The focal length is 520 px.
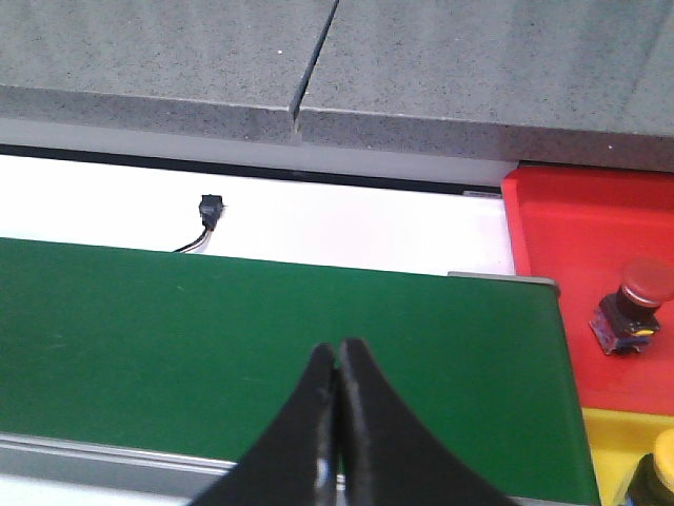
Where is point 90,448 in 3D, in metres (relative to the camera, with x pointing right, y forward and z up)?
(-0.138, 0.297, -0.118)

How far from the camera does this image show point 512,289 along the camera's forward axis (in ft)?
1.21

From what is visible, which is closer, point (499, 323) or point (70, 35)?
point (499, 323)

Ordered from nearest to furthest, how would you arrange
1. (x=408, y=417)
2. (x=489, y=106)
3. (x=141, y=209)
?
1. (x=408, y=417)
2. (x=489, y=106)
3. (x=141, y=209)

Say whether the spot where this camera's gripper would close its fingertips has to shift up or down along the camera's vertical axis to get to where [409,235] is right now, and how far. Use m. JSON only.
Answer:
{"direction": "up", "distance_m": 0.037}

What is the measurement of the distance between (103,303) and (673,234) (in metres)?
0.51

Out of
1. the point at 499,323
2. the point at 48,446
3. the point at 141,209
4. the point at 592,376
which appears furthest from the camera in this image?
the point at 141,209

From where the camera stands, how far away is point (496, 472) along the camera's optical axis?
0.931 ft

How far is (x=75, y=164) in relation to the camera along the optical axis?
1.919 ft

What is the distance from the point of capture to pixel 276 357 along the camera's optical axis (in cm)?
33.3

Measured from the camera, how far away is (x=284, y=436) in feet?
0.25

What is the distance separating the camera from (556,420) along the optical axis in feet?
1.00

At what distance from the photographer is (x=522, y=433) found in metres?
0.30

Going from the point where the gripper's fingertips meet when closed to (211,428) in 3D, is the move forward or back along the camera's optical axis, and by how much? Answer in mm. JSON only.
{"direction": "forward", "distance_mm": 185}

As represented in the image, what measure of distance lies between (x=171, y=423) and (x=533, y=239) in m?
0.36

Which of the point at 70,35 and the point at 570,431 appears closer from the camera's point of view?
the point at 570,431

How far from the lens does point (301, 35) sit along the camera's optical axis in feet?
1.96

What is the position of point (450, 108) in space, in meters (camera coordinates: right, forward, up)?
(0.109, 0.488, 0.124)

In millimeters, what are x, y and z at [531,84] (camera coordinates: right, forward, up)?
(196, 518, 154)

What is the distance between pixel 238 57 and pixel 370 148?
180 mm

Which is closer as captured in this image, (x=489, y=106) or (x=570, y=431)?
(x=570, y=431)

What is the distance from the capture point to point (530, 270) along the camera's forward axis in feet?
1.43

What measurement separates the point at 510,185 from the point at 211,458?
0.37 metres

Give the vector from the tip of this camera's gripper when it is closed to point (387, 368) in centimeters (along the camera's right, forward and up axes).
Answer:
(3.1, 21.1, -4.8)

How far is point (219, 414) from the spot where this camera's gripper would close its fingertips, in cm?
21.5

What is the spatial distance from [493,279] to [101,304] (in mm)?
277

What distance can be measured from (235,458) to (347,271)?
0.15 metres
